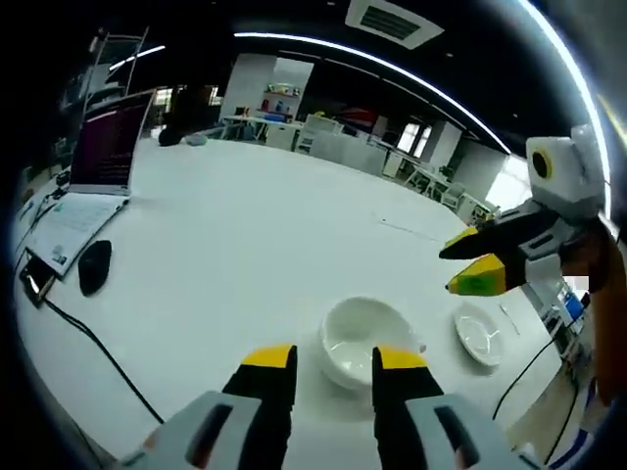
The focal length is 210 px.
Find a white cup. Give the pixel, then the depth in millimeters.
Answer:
[359,340], 232 millimeters

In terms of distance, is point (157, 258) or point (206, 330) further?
point (157, 258)

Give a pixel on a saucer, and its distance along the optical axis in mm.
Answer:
(478, 335), 310 mm

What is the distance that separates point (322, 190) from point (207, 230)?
1.309 ft

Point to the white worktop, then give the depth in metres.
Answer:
(225, 255), 0.292 metres

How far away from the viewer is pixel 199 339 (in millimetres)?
179

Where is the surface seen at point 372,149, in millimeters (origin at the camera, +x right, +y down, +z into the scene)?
(270, -635, 1129)

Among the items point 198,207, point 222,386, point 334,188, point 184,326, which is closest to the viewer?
point 222,386

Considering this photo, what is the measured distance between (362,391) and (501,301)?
563mm

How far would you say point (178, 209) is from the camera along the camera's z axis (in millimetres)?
337

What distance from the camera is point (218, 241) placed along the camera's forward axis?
12.16 inches

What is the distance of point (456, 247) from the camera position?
0.175 m

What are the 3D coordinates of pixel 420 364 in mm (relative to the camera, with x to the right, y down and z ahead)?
(44, 53, 82)

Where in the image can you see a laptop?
(89, 186)

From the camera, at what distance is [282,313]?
24.6cm

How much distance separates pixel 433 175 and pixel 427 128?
289.8cm

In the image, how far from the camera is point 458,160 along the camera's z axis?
5.227m

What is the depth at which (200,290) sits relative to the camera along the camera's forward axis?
22.7cm

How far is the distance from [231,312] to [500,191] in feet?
20.574

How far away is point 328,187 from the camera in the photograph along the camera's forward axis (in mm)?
671

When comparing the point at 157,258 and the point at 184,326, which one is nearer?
the point at 184,326
